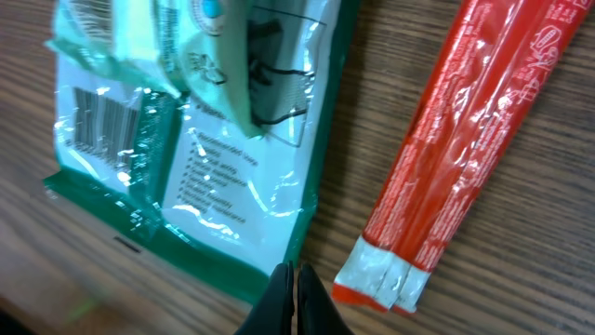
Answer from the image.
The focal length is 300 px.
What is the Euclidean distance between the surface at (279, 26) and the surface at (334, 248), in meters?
~0.088 m
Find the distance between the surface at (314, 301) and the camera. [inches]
Roughly 2.7 in.
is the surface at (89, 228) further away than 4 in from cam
yep
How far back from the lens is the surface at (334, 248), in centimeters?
Looks like 12.7 cm.
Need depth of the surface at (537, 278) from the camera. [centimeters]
The camera is 10.1 cm from the surface at (537, 278).
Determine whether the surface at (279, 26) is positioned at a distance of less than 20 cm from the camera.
yep
